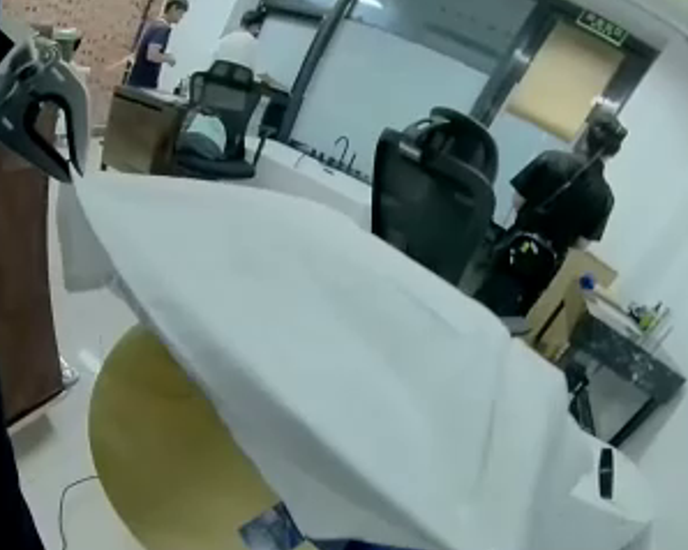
Input: Which is the more faraway one, the surface at (638, 227) or the surface at (520, 165)?
Output: surface at (520, 165)
Input: quick q: the surface at (559, 70) farther from cam than the surface at (301, 130)?
Output: No
Input: Measure how far the surface at (252, 149) and the surface at (622, 236) are from each other. Give it in m. A rough figure will do. Leave out the unit.
Output: 2.7
Input: The surface at (622, 236) or the surface at (252, 149): which one is nearer the camera?
Output: surface at (622, 236)
